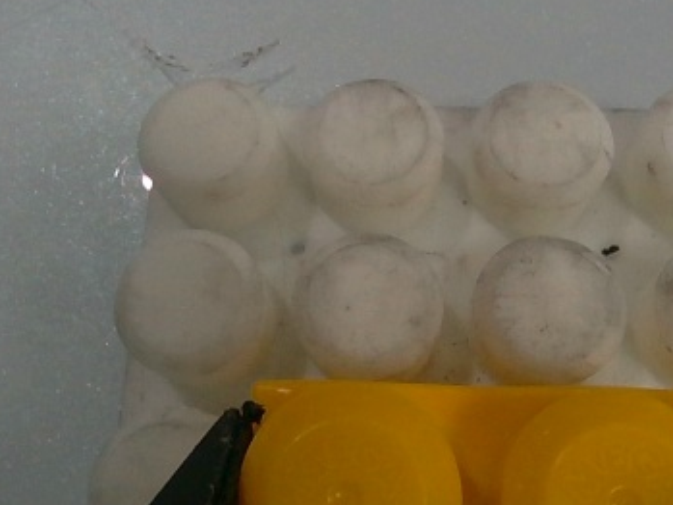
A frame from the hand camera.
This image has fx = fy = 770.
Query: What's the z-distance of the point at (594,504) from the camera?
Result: 3.2in
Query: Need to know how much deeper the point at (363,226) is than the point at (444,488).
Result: 2.2in
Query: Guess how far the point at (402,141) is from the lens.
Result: 5.5in
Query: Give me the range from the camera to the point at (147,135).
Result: 5.7in
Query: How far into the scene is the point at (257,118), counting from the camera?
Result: 5.6in
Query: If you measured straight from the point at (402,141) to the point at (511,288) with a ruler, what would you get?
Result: 1.3in
